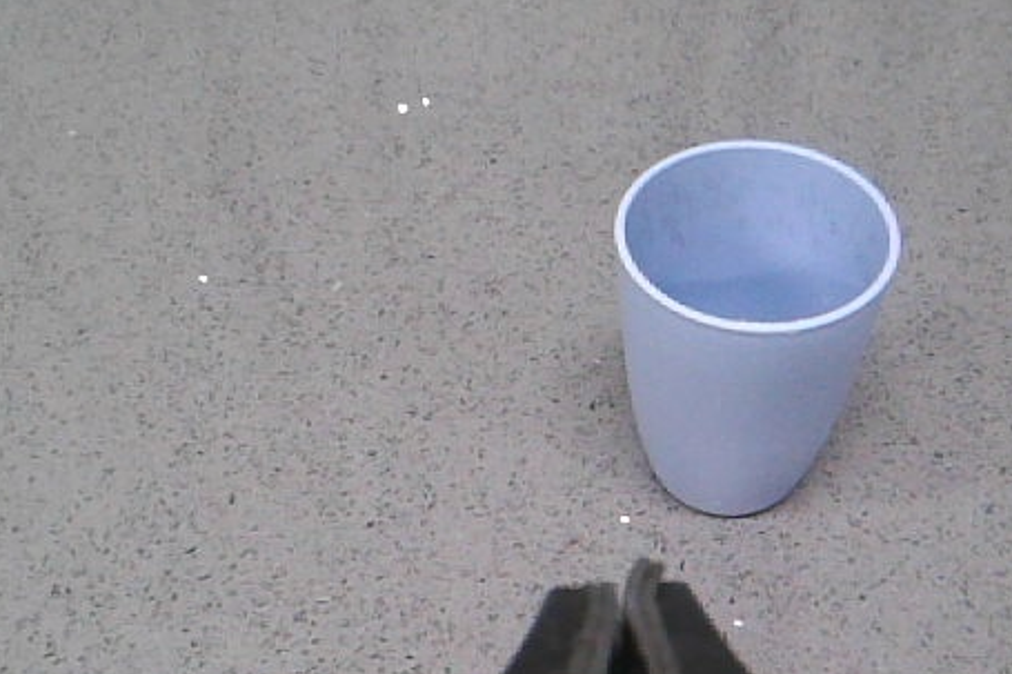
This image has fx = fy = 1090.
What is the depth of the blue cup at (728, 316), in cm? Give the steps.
Actual size ~ 11.6 cm
Endpoints: (667, 489), (790, 145)
Size in the image = sqrt((790 - 667)**2 + (489 - 145)**2) = 365 px
Distance from the camera = focal length * actual size / size in the image = 1090 * 11.6 / 365 = 34.6 cm
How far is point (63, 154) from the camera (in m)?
0.491
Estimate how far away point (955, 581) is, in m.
0.350
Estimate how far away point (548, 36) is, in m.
0.553
